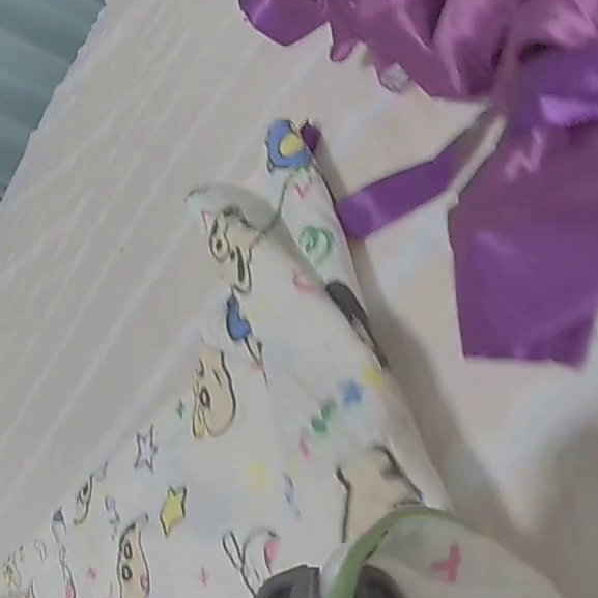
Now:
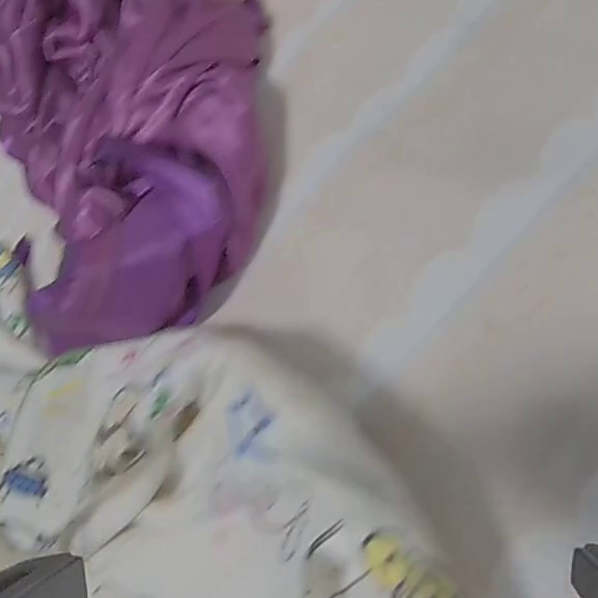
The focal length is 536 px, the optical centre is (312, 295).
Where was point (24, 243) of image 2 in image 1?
[309, 126]
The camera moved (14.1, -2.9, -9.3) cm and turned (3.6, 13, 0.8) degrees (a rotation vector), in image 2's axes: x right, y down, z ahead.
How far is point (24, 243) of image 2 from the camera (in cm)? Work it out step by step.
Match in image 1: (309, 126)
Lens distortion: too large to triangulate
Estimated depth ≈ 34.7 cm
